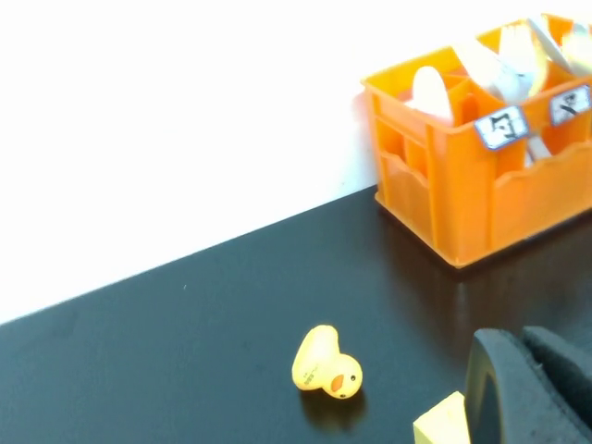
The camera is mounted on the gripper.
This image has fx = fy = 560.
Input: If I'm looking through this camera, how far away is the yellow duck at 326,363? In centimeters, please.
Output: 38.1 centimeters
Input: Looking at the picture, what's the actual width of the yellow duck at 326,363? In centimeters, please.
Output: 4.6 centimeters
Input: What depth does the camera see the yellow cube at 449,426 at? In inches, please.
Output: 12.7 inches
